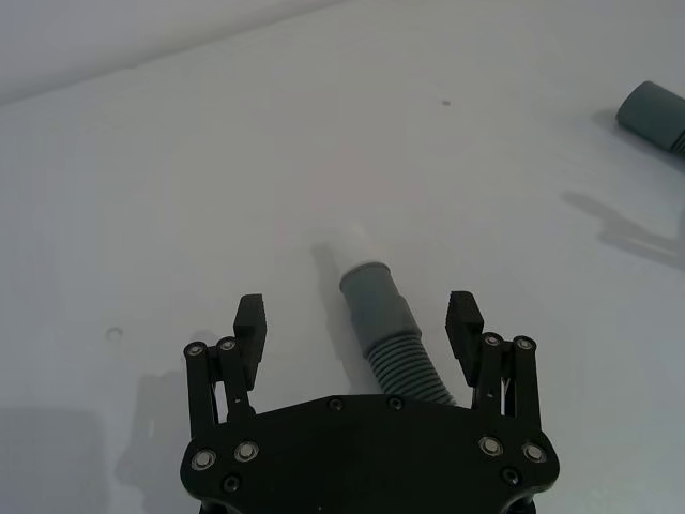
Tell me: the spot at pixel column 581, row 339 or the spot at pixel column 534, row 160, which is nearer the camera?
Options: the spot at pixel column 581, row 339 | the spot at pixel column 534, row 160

the spot at pixel column 581, row 339

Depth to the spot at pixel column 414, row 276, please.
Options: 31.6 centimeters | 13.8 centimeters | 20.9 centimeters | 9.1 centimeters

20.9 centimeters

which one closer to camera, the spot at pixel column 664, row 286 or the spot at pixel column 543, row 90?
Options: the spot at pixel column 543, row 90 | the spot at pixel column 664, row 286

the spot at pixel column 664, row 286

